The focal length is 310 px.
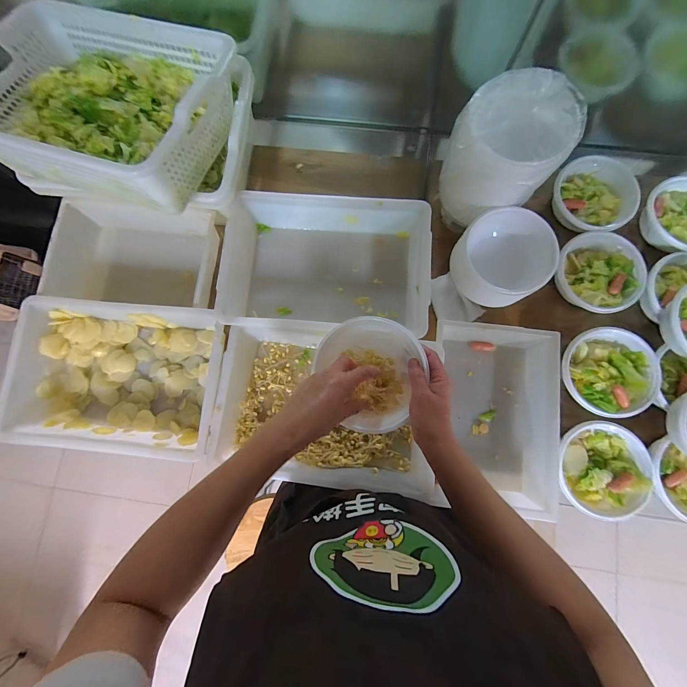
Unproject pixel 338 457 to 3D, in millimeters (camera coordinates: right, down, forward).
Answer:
(-10, 219, 604)

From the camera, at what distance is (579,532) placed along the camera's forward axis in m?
1.359

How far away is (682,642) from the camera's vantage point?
1.223 m

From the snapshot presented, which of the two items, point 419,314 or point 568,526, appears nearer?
point 419,314

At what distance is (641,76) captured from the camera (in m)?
0.656

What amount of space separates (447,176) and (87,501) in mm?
1955

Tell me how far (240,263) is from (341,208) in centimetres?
24.3

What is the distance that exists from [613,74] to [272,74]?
0.791 metres

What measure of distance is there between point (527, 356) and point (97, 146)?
91.9 centimetres

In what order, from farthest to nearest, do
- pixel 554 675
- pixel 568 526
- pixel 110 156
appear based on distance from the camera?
pixel 568 526 > pixel 110 156 > pixel 554 675

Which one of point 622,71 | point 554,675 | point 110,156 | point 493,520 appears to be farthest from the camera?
point 622,71

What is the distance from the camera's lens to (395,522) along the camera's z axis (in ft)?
0.981

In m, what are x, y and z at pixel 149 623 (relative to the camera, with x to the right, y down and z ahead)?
(-0.162, 0.235, 0.262)

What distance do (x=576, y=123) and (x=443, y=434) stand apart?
1.650 ft

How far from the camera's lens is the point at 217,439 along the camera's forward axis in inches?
22.07

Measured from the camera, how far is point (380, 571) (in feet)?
0.742

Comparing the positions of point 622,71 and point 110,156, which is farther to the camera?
point 622,71

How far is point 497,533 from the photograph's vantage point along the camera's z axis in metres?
0.344

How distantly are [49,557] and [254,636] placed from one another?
187.0 centimetres

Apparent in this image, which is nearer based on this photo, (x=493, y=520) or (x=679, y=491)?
(x=493, y=520)

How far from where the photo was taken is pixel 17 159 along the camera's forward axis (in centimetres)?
56.8

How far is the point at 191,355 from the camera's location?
2.177 feet

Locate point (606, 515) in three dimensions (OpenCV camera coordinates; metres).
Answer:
(0.470, 0.308, 0.560)
